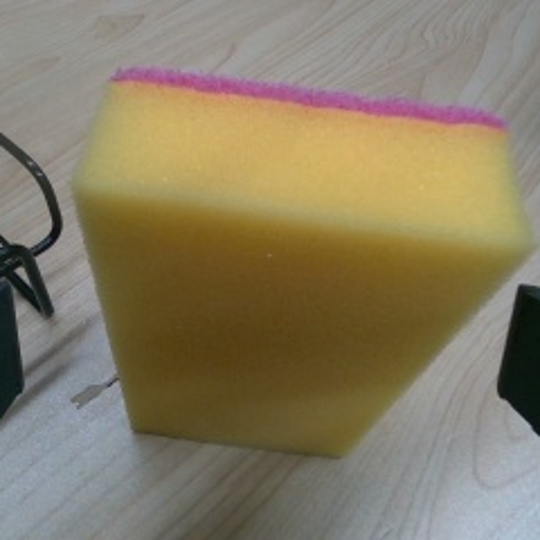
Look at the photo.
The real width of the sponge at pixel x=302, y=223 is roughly 6.7 cm.
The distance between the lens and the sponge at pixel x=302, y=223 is 7.3 cm.
